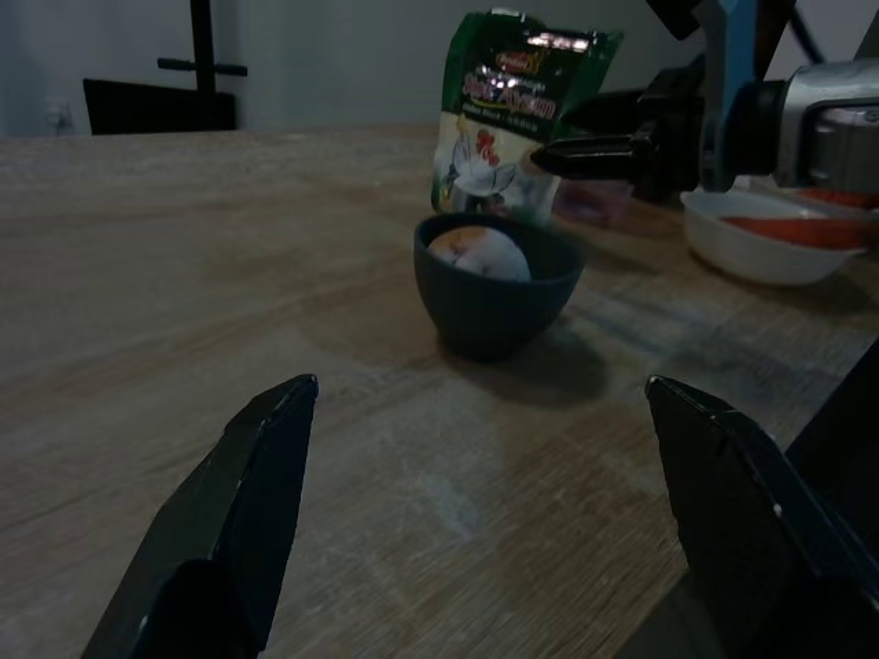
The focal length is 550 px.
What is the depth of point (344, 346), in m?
0.32
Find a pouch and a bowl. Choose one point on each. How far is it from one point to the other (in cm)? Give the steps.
Pouch: pixel (515, 116), depth ≈ 45.8 cm
Bowl: pixel (495, 280), depth ≈ 27.4 cm
Gap across the image ≈ 15.2 cm
Depth gap = 45.8 − 27.4 = 18.4 cm
Distance = √(gap across the image² + depth gap²) = √(15.2² + 18.4²) = 23.9 cm
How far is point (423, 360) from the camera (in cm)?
32.0
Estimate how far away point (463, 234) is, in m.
0.30
